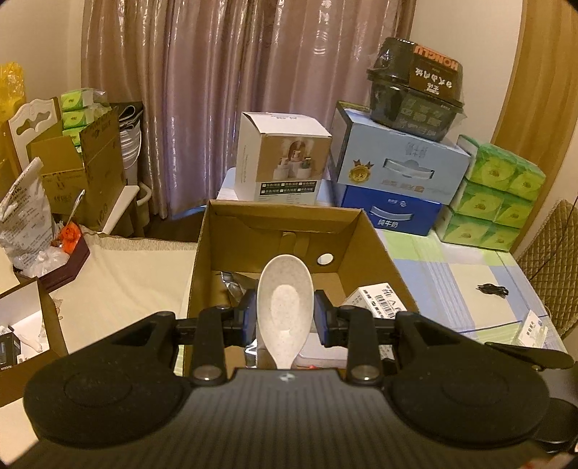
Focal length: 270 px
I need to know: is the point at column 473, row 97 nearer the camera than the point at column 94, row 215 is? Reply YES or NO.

YES.

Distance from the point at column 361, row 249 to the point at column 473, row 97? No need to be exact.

Looks like 79cm.

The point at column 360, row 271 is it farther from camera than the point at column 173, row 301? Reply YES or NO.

NO.

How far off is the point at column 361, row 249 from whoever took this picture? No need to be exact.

I'd estimate 36cm.

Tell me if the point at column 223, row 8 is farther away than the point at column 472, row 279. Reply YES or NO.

YES.

